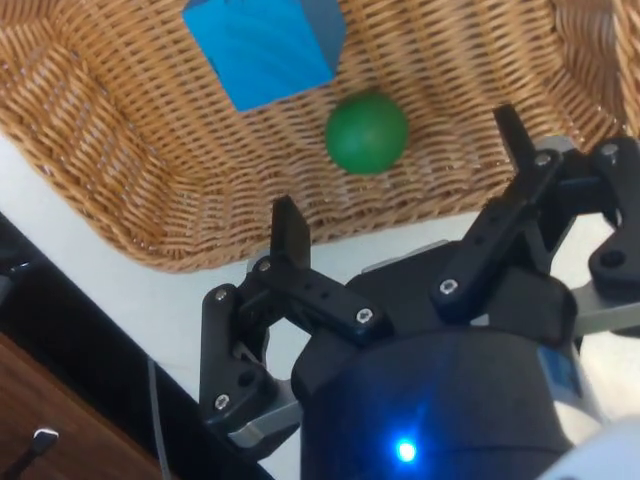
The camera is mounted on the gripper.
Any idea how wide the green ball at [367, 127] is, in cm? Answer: 4.3 cm
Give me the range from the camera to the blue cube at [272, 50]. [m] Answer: 0.254 m
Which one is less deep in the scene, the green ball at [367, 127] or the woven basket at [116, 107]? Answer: the green ball
